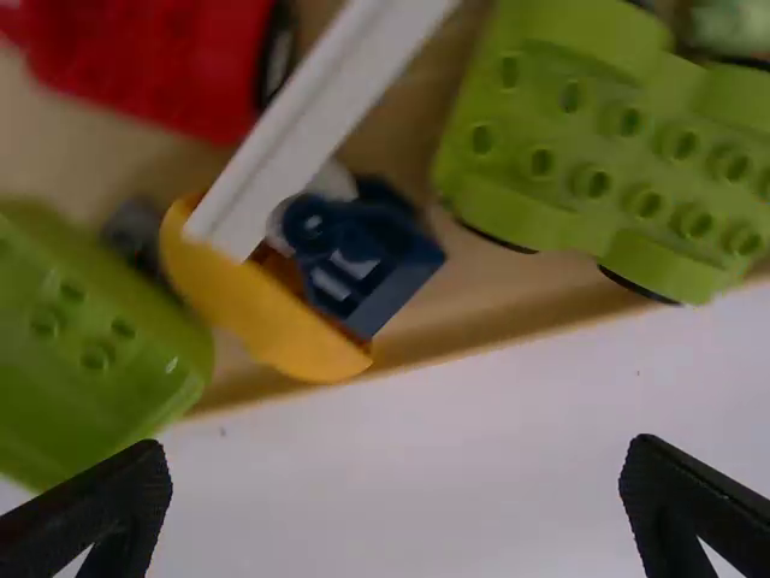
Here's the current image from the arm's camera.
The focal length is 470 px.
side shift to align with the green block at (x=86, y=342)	Left by 76 millimeters.
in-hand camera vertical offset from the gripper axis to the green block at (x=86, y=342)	Up by 12 millimeters.
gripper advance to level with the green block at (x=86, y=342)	27 millimeters.
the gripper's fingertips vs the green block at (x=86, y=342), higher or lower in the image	Lower.
